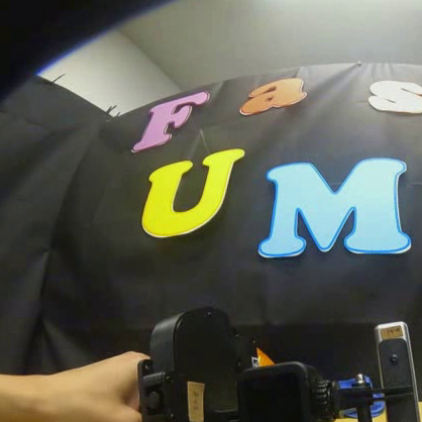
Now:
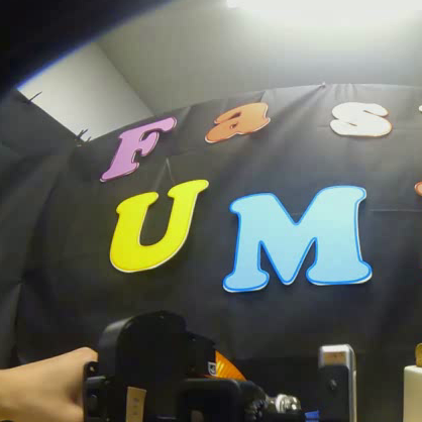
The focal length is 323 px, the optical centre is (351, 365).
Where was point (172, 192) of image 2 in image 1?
[206, 160]
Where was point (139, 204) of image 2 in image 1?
[173, 172]
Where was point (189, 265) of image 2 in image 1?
[223, 230]
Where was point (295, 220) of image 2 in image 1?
[333, 190]
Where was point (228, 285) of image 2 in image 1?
[264, 250]
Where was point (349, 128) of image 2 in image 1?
[388, 104]
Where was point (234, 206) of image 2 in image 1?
[271, 174]
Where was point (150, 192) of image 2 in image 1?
[184, 161]
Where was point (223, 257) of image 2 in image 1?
[259, 224]
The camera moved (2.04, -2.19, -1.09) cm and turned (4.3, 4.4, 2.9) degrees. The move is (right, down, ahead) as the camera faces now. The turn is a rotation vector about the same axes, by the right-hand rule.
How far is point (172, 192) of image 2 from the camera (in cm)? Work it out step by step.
In image 1: (206, 160)
Lens distortion: too large to triangulate
Depth by eye ≈ 68.6 cm
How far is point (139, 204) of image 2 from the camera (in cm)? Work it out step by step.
In image 1: (173, 172)
Lens distortion: too large to triangulate
Depth by eye ≈ 67.8 cm
